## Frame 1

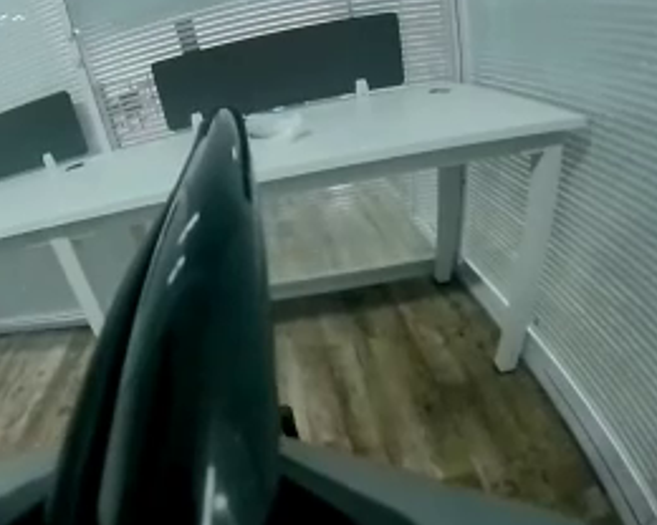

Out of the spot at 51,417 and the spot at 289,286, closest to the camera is the spot at 51,417.
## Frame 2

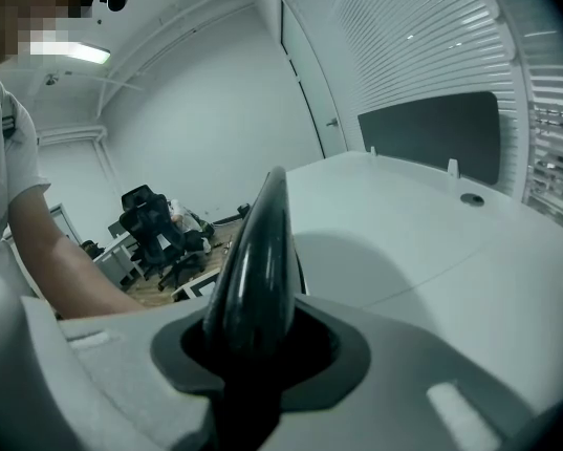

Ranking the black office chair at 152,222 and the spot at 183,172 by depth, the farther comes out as the spot at 183,172.
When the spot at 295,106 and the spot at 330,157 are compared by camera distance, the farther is the spot at 295,106.
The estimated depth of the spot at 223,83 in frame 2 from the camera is 173.3 centimetres.
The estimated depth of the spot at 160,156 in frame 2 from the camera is 214.6 centimetres.
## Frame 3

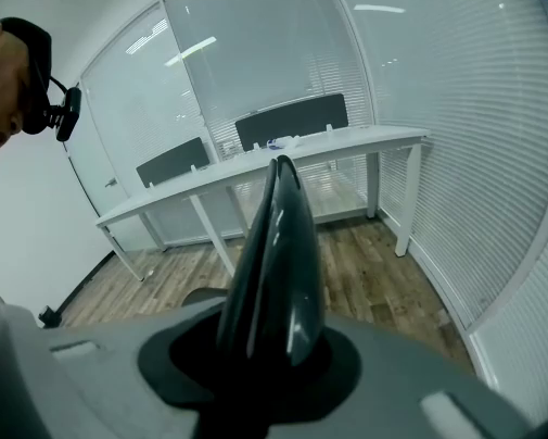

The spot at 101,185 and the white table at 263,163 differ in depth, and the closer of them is the white table at 263,163.
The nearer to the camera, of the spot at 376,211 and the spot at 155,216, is the spot at 376,211.
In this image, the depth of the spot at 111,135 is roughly 106.4 centimetres.
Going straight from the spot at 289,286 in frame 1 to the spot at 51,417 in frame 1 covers 105.7 centimetres.
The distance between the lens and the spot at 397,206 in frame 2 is 37.1 centimetres.
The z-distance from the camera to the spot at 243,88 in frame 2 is 179.6 centimetres.
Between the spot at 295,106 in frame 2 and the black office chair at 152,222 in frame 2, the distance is 238.0 centimetres.
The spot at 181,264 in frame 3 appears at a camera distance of 142.1 centimetres.
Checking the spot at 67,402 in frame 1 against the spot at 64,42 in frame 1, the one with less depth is the spot at 64,42 in frame 1.
